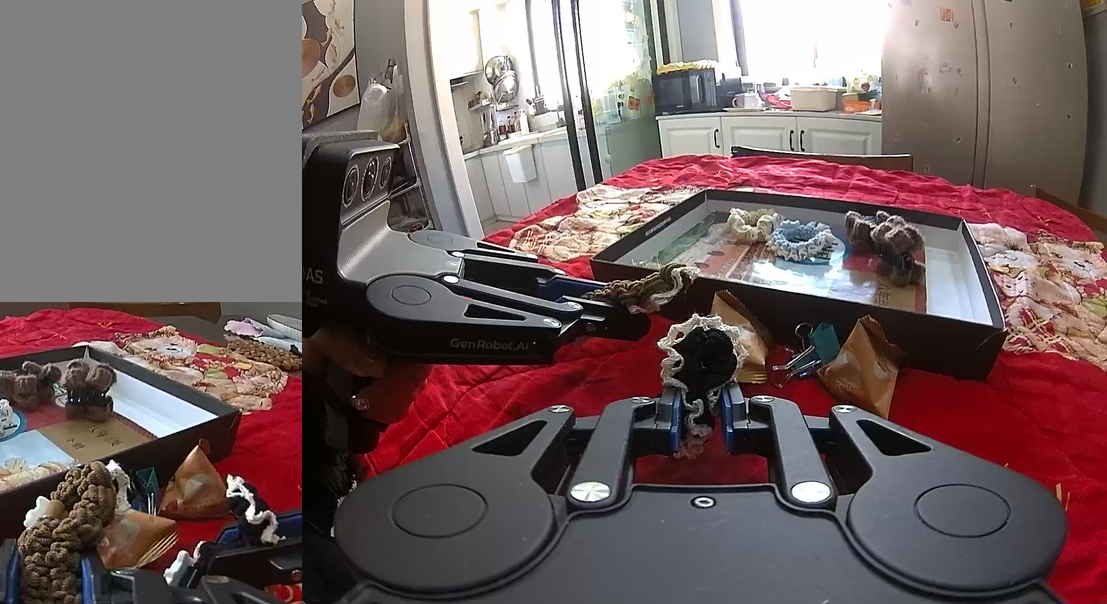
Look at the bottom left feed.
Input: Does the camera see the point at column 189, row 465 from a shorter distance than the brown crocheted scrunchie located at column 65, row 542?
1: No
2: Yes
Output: 1
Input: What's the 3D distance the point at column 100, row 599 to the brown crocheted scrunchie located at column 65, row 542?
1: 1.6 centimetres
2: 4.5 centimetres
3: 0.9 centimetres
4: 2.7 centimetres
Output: 2
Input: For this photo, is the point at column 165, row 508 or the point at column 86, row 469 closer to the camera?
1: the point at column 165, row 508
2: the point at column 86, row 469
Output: 2
